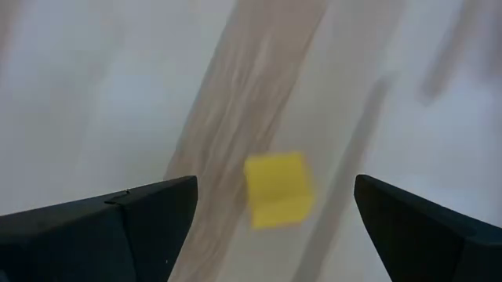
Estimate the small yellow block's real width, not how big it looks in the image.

approximately 0.036 metres

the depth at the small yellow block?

approximately 0.141 metres

